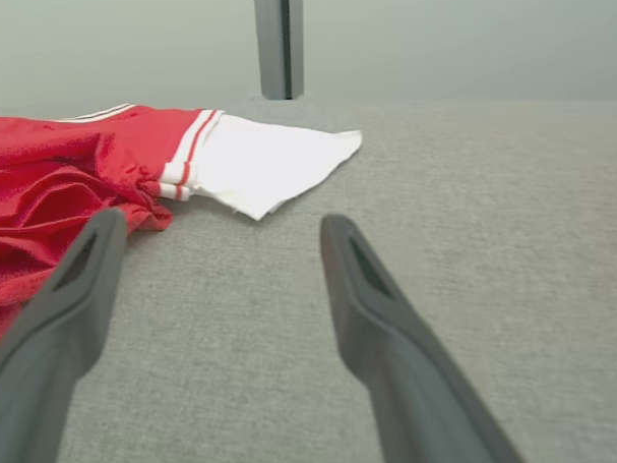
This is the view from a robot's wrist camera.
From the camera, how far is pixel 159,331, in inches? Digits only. 8.5
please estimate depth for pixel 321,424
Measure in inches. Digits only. 7.4
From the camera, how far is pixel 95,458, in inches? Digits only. 6.9
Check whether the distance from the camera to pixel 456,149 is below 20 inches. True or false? True.
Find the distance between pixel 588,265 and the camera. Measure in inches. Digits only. 9.8
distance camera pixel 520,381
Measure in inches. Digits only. 8.0
